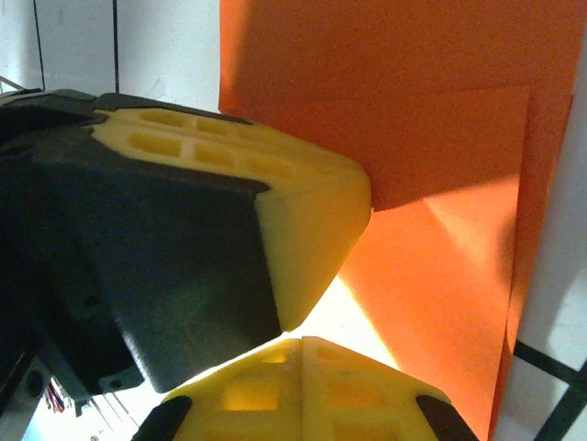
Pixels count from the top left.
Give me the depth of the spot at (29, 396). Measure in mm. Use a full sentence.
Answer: Along the camera's viewing axis, the spot at (29, 396) is 76 mm out.
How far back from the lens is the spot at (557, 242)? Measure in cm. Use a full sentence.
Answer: The camera sees the spot at (557, 242) at a depth of 7.3 cm.
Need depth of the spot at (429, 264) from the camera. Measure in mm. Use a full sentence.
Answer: In camera coordinates, the spot at (429, 264) has a depth of 91 mm.
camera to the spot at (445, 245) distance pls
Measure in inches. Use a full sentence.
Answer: Measured from the camera, the spot at (445, 245) is 3.4 in away.
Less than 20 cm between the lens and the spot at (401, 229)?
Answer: Yes
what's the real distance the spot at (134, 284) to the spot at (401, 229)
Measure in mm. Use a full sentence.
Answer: The actual distance between the spot at (134, 284) and the spot at (401, 229) is close to 64 mm.
